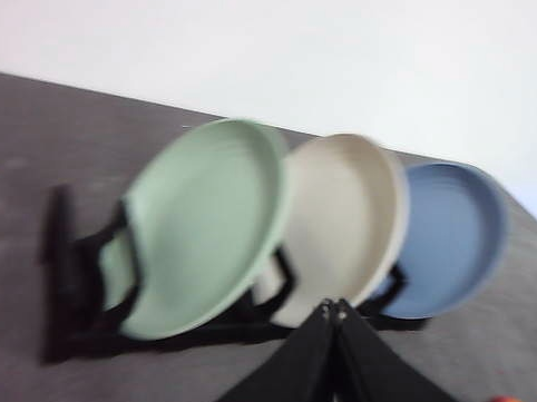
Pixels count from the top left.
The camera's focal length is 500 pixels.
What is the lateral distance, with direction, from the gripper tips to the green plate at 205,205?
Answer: left 0.116 m
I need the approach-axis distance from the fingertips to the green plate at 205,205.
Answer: ~0.323 m
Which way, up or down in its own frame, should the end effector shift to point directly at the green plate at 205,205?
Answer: down
